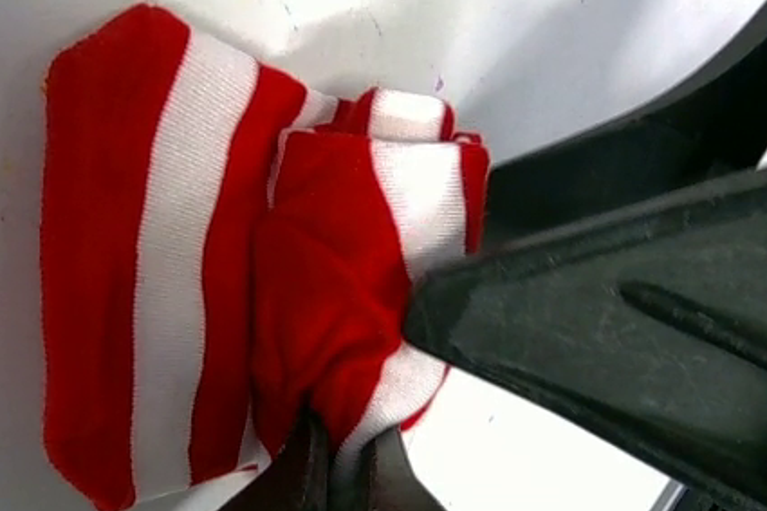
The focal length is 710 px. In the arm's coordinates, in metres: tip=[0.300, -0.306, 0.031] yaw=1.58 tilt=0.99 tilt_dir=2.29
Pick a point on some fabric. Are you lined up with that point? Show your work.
Fabric: pixel (244, 222)
Where the gripper would land if lowered straight down: (284, 399)
Gap right in the picture ≈ -0.019 m
Gap up in the picture ≈ 0.043 m
Picture right, in the arm's axes = (cos(yaw), sin(yaw)) = (cos(1.58), sin(1.58)) = (-0.009, 1.000)
Picture up, in the arm's axes = (-sin(yaw), cos(yaw)) = (-1.000, -0.009)
Move = gap right * picture right + gap up * picture up = -0.019 * (-0.009, 1.000) + 0.043 * (-1.000, -0.009) = (-0.043, -0.019) m
Target = tip + move = (0.300, -0.306) + (-0.043, -0.019) = (0.257, -0.325) m
Length of the move = sqrt((-0.043)^2 + (-0.019)^2) = 0.047 m
Lined up (within 0.02 m)? 0.047 >= 0.02, so no
